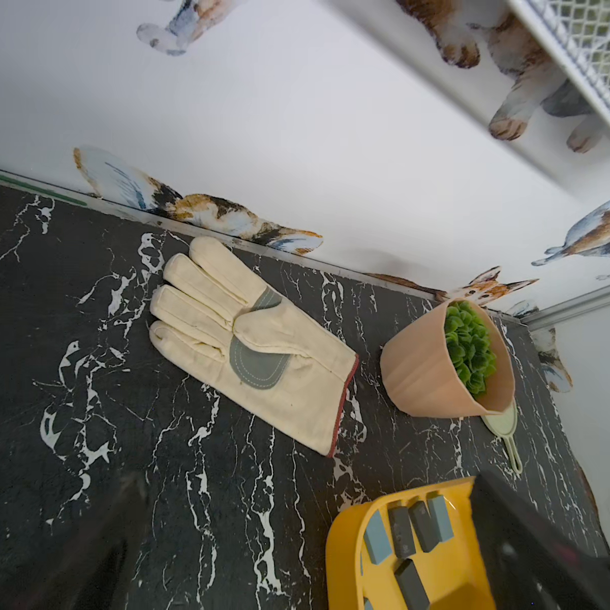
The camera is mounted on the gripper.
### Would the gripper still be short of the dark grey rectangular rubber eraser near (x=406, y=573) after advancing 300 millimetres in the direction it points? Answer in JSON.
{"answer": false}

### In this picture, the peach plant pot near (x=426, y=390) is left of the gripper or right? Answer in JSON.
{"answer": "right"}

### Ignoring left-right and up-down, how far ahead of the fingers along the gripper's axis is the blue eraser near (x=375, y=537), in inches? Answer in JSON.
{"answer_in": 6.1}

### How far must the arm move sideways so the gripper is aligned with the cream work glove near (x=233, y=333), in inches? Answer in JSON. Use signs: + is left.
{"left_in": 3.3}

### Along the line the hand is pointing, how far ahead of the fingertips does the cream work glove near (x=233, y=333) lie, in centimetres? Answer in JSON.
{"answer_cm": 24.2}

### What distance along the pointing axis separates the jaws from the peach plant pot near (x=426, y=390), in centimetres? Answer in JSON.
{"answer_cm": 24.6}

